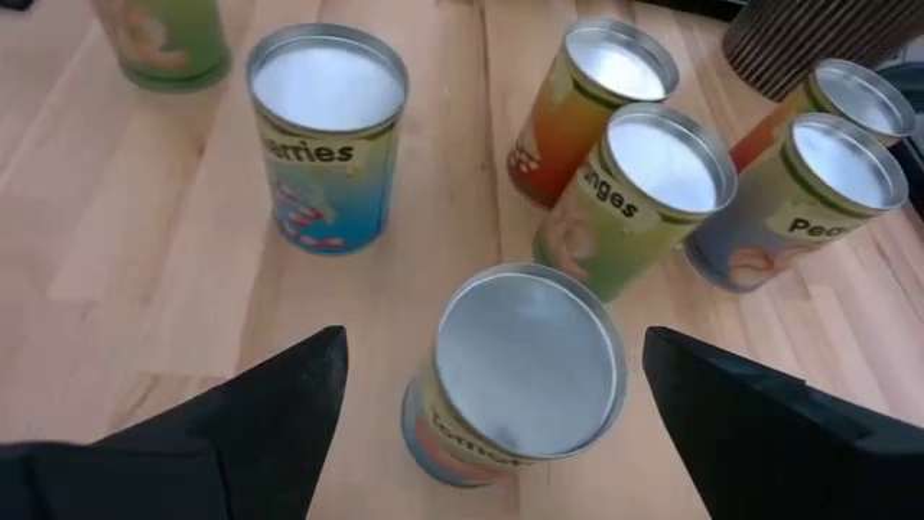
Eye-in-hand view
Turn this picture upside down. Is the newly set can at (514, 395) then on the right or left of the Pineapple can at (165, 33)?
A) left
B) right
A
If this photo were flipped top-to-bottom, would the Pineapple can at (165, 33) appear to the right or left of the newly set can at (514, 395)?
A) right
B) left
B
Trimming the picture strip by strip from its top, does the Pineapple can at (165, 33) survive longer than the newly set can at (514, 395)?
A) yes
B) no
B
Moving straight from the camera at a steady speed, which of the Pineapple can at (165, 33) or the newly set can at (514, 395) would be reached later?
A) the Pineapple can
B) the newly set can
A
